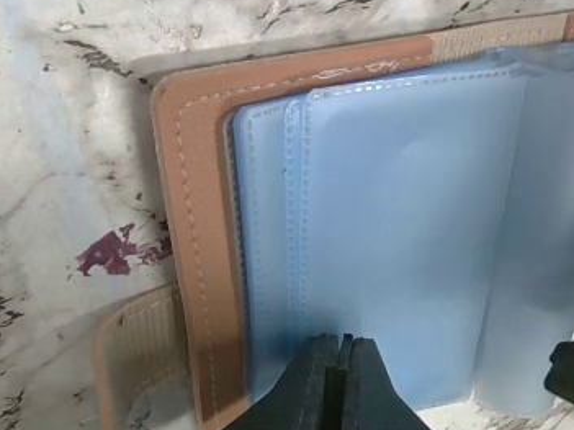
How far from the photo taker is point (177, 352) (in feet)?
0.442

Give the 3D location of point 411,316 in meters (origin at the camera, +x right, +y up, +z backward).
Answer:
(0.030, -0.025, -0.154)

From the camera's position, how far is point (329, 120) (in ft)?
0.404

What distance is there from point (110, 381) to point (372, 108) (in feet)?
0.245

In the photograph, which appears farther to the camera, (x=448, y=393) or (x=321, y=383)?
(x=448, y=393)

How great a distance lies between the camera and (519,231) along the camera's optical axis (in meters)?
0.152

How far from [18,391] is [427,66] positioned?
10.1cm

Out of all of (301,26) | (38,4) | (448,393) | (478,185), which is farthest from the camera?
(448,393)

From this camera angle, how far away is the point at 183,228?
119 mm

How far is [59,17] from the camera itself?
0.338 ft

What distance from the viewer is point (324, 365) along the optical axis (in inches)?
4.60

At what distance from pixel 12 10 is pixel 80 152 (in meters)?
0.023

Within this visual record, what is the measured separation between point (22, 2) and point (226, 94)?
32 mm

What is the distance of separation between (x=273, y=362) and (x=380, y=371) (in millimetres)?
34

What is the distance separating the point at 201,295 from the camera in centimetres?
12.6

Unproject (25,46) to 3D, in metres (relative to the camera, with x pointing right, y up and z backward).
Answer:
(-0.038, 0.025, -0.102)

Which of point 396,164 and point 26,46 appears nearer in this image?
point 26,46

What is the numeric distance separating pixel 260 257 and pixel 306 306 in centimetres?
1.8

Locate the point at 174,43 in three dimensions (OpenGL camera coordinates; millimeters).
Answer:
(-18, 28, -113)

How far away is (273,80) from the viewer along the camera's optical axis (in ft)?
0.383

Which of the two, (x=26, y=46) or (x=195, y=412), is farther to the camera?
(x=195, y=412)

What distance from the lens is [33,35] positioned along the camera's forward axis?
10.2 cm

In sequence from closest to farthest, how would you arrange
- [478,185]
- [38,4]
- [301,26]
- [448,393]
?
[38,4] → [301,26] → [478,185] → [448,393]
